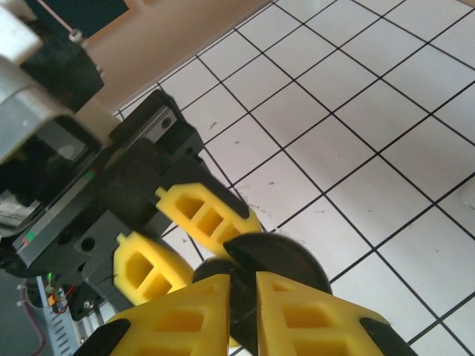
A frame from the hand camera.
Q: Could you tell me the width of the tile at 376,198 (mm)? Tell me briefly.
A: Side to side, the width of the tile at 376,198 is about 94 mm.
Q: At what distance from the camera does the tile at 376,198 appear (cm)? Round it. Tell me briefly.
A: Measured from the camera, the tile at 376,198 is 40 cm away.
